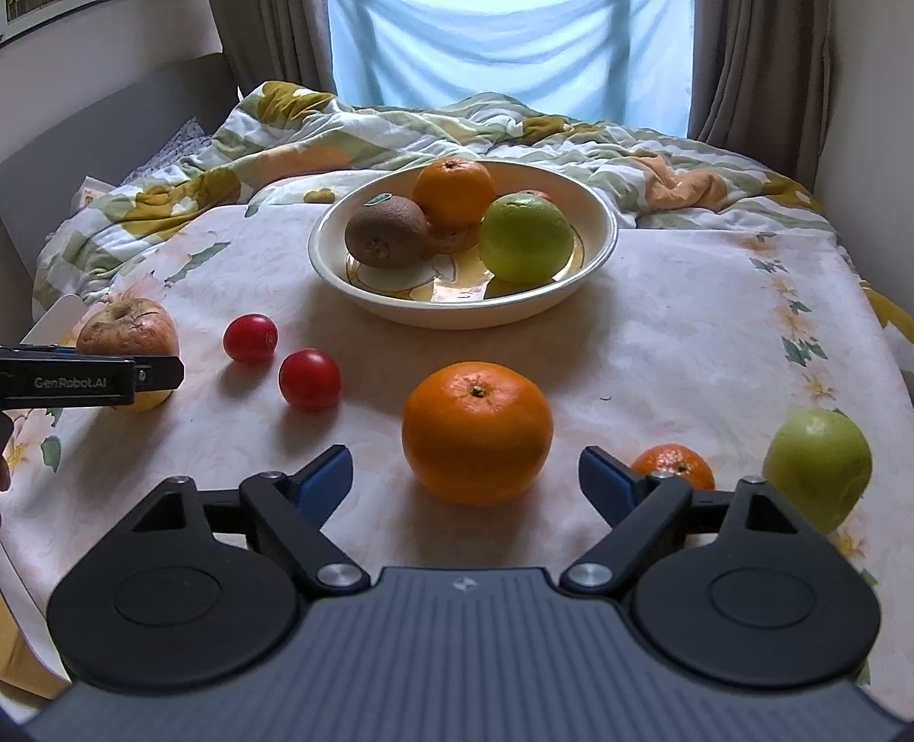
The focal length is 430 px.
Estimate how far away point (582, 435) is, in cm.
18.1
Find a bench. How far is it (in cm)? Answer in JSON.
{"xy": [685, 319], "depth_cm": 22.9}
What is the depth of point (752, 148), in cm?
98.8
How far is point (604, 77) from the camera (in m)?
1.15
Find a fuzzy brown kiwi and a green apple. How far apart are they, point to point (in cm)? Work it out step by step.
Fuzzy brown kiwi: pixel (385, 230), depth ≈ 24.3 cm
Green apple: pixel (526, 237), depth ≈ 22.3 cm
Gap across the image ≈ 8.0 cm
Depth gap = 24.3 - 22.3 = 2.0 cm
Straight-line distance = √(gap across the image² + depth gap²) = √(8.0² + 2.0²) = 8.2 cm
